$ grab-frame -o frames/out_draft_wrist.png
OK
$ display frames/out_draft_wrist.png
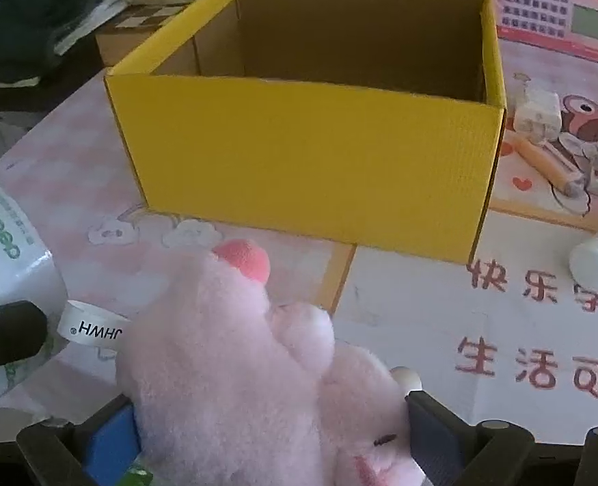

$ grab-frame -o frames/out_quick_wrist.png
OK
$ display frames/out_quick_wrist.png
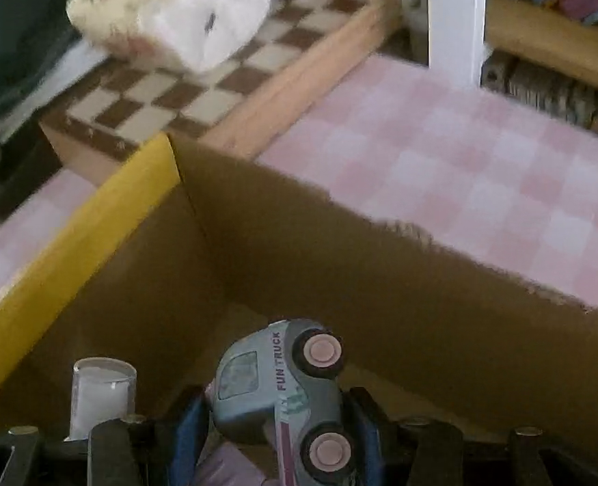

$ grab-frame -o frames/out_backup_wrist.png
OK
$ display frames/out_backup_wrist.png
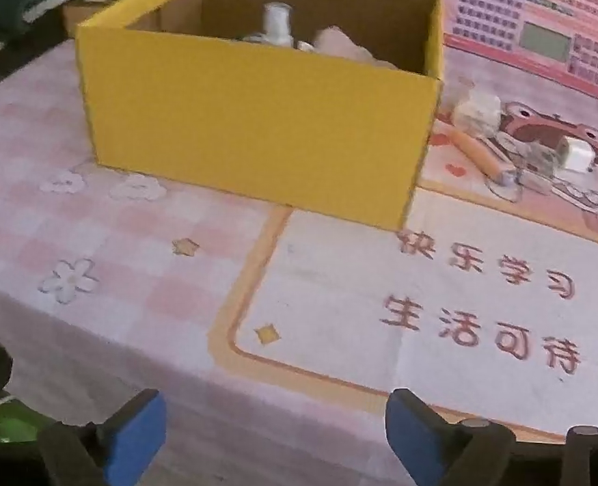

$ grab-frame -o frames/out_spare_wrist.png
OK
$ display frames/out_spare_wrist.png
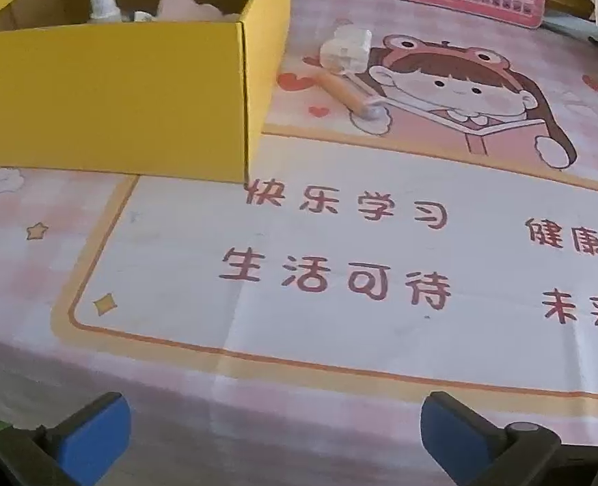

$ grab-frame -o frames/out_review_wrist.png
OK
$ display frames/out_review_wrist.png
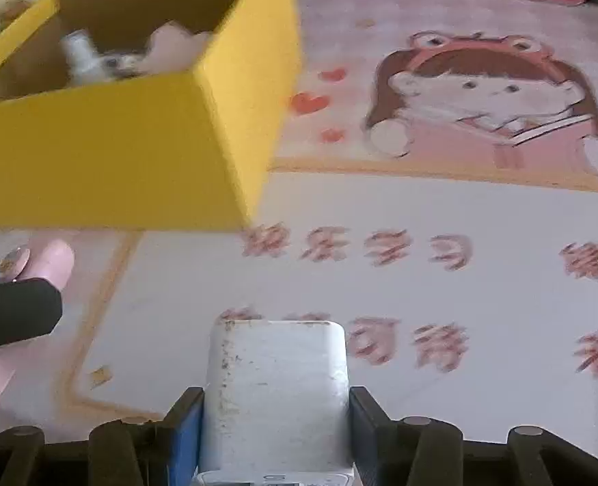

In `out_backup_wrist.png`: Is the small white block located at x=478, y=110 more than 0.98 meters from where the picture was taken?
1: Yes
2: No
2

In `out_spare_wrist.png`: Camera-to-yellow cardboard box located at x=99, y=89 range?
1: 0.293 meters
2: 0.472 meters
1

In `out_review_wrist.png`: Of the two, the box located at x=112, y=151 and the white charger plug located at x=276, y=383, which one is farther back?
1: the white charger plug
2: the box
2

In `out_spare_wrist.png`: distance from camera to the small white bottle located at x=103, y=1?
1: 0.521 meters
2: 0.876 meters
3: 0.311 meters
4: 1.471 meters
3

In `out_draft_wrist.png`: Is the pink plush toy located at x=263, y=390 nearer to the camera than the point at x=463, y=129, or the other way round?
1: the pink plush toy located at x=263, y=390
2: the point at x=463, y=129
1

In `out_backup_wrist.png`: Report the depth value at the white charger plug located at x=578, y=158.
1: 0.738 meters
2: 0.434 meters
2

